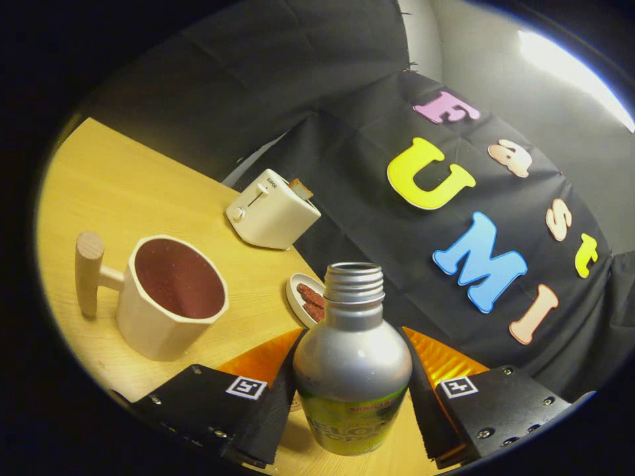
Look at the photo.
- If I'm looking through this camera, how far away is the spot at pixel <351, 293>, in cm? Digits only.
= 9.5
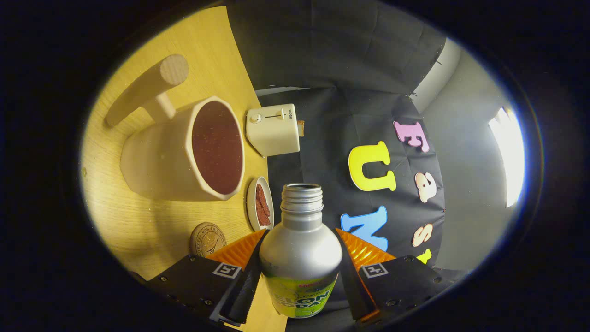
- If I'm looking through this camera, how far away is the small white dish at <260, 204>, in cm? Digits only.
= 40.9
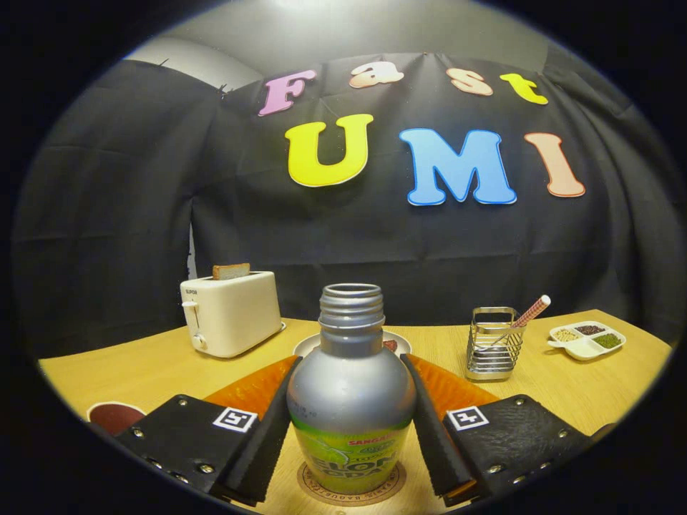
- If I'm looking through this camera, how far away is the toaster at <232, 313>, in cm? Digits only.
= 38.1
